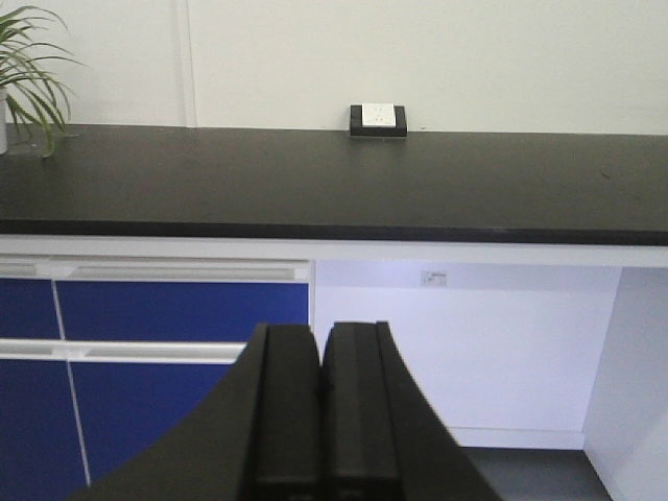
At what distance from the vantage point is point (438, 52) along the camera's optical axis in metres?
1.329

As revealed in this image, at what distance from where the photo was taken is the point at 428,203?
0.822m

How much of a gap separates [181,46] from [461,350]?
3.360ft

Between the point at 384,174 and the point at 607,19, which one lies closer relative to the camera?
the point at 384,174

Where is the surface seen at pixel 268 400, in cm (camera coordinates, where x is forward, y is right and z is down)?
(9.3, -1.0, 3.1)

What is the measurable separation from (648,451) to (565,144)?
0.691m

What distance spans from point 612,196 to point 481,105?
576mm

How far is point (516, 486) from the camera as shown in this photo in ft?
4.032

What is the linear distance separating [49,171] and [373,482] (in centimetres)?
102.2

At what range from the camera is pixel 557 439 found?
1.322 m

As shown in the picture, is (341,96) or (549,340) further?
(341,96)

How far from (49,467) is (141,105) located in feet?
2.890

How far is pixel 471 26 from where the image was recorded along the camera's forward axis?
1.305 m

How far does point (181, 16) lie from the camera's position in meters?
1.296

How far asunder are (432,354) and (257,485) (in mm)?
1221

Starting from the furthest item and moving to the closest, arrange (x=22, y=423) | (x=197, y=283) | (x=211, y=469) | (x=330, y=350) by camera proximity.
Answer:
(x=22, y=423) → (x=197, y=283) → (x=330, y=350) → (x=211, y=469)

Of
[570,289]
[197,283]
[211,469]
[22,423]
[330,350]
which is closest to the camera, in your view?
[211,469]

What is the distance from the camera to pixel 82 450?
90.3cm

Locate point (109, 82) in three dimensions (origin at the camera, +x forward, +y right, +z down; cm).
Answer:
(136.2, -57.0, -38.3)

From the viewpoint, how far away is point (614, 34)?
4.287ft

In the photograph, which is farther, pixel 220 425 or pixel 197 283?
pixel 197 283

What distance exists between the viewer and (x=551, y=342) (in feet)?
4.007

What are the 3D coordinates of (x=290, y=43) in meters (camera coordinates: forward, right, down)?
(1.323, -0.092, -0.474)
